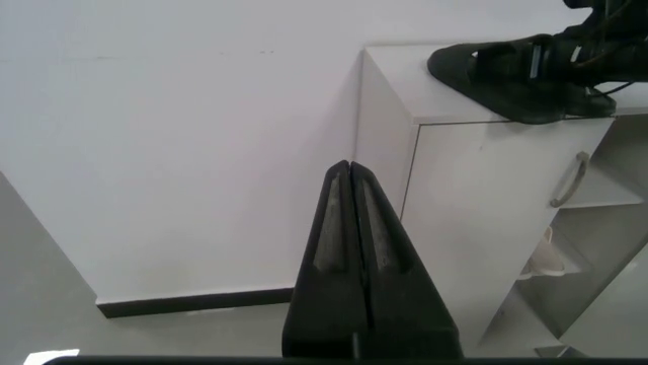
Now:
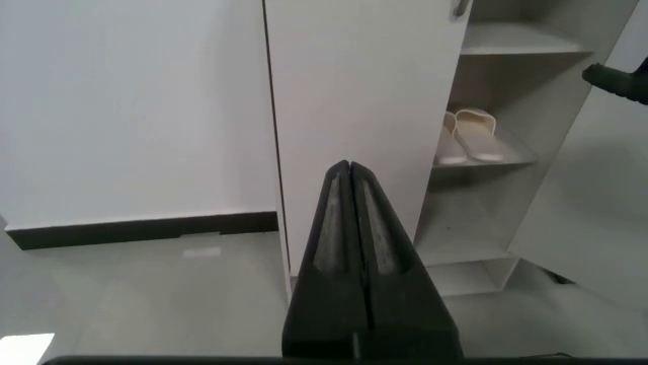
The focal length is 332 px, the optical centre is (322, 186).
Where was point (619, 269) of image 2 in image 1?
out of view
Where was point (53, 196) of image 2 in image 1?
[137, 276]
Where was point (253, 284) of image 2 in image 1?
out of view
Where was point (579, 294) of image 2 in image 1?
out of view
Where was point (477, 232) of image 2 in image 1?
[532, 316]
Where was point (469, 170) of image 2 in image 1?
hidden
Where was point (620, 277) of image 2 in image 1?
out of view
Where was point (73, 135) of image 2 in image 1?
[161, 233]
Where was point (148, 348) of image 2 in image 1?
out of view
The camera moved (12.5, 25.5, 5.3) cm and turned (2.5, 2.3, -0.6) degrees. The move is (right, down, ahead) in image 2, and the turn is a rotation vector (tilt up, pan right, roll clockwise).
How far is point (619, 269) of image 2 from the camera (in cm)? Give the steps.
Match in image 1: out of view, so can't triangulate
Depth ≈ 59.0 cm
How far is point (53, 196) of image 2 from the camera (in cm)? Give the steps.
Match in image 1: (137, 276)
Lens distortion: small
Corrected for the turn = (137, 276) rotated by (-2.5, -2.3, 0.6) degrees = (115, 292)
Parallax in y = 292 - 196 = 96 px
Pixels from centre = 292 - 186 = 106 px
Depth = (focal length * move down - pixels from centre * move ahead) / parallax = (332 * 25.5 - 106 * 5.3) / 96 = (8466 - 561.8) / 96 = 7904.2 / 96 = 82.3 cm
